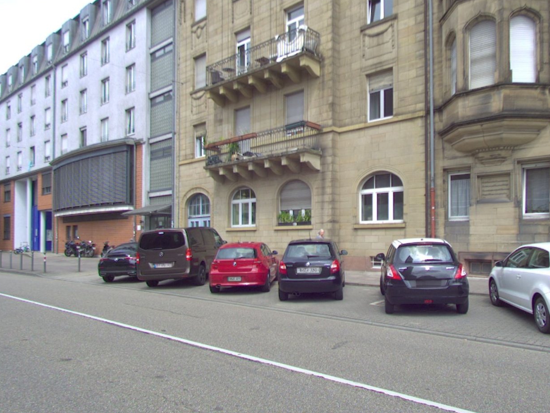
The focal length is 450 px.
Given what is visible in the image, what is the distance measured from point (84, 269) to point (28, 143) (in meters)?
25.4

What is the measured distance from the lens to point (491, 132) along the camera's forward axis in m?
12.6

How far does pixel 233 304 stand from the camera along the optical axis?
11249 mm

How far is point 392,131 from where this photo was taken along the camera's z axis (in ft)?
52.1

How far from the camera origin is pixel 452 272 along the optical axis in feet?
28.0

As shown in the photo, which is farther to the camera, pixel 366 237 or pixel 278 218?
pixel 278 218

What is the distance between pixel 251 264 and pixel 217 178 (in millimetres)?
10019

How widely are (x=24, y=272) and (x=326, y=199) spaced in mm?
16254

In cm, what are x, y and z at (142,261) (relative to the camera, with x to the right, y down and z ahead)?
(-410, 168, 1417)

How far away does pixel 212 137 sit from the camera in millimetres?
23486

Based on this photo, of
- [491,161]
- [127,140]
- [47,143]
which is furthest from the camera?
[47,143]

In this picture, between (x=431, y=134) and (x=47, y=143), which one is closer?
(x=431, y=134)

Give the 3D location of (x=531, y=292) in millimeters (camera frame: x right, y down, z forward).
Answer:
(4553, 1476, 7578)

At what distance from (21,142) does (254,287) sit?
137 feet

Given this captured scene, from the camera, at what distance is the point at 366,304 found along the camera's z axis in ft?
33.6

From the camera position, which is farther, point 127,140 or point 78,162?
point 78,162

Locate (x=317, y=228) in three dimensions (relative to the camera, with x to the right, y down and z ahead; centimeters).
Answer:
(171, 84, 1759)

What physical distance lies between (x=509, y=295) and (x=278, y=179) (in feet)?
38.9

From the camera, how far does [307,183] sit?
59.4 feet

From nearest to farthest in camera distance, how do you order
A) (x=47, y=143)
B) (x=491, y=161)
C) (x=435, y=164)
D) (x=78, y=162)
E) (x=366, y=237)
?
(x=491, y=161)
(x=435, y=164)
(x=366, y=237)
(x=78, y=162)
(x=47, y=143)

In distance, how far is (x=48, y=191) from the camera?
1644 inches

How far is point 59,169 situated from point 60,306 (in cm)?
2713

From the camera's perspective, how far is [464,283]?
27.6 ft
